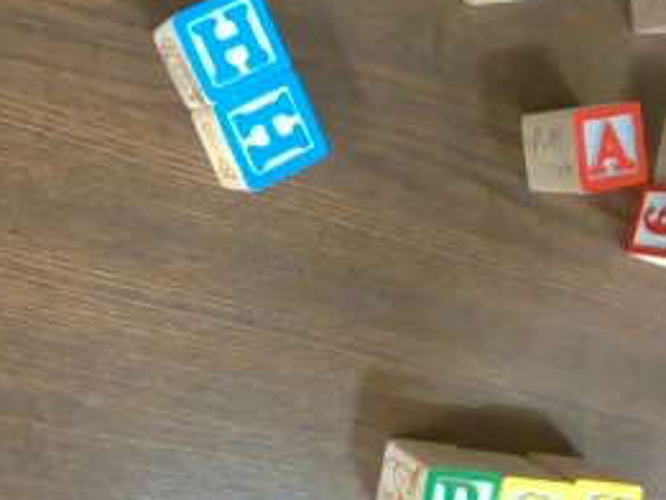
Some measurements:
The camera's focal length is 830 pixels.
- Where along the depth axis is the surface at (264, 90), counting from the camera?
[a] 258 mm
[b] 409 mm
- a
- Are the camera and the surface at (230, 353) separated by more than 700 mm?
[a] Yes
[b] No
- b
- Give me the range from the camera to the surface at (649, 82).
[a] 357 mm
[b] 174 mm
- a
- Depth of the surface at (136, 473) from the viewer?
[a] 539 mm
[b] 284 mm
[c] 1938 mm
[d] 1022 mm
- b
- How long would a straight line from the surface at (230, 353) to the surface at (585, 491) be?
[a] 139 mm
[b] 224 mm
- a
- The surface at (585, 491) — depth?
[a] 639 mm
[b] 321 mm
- b
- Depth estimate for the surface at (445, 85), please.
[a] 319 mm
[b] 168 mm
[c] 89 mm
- a
